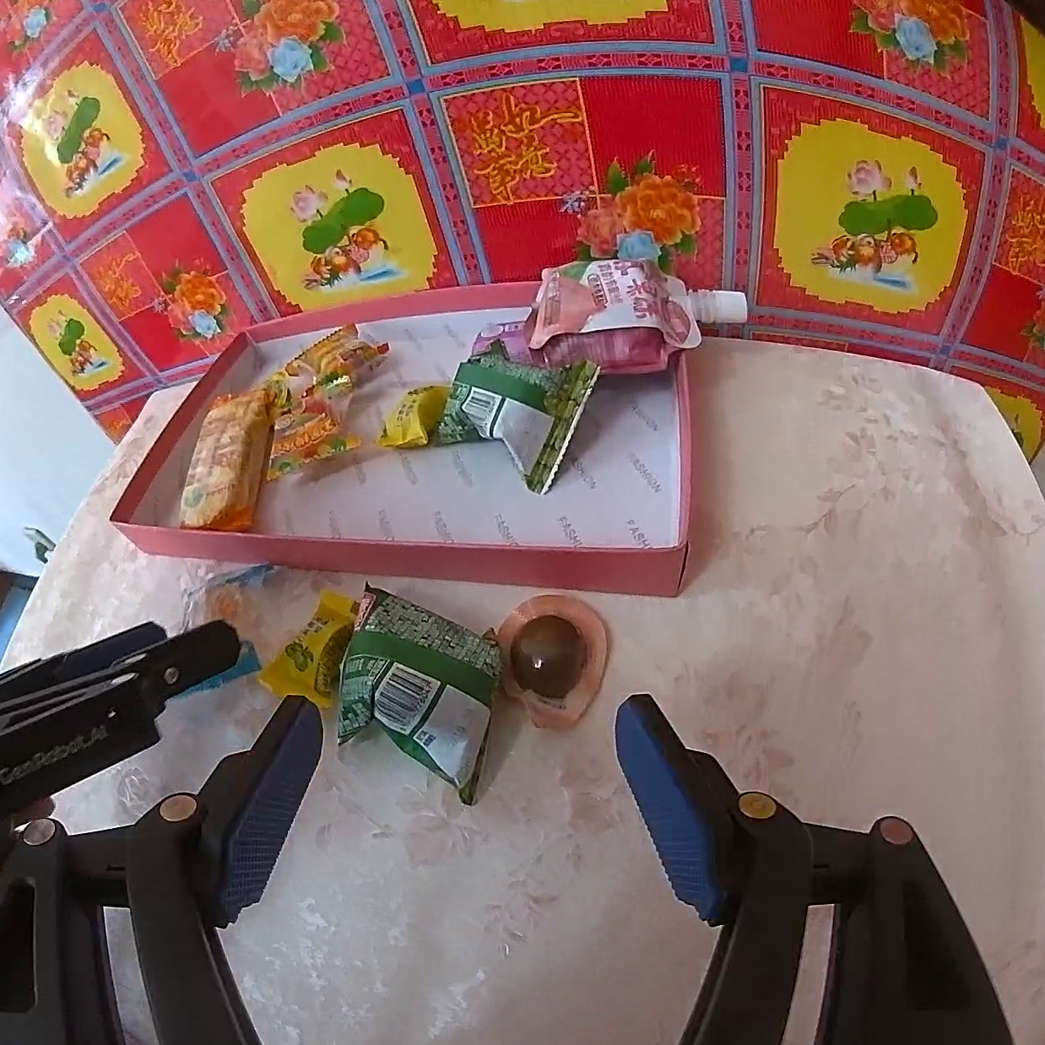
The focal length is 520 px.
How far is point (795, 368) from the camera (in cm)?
21.9
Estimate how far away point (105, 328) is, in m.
0.314
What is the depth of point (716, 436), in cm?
20.9
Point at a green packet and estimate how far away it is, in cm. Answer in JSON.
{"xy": [420, 679], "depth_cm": 14.8}
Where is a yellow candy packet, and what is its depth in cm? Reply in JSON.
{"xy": [411, 425], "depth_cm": 22.8}
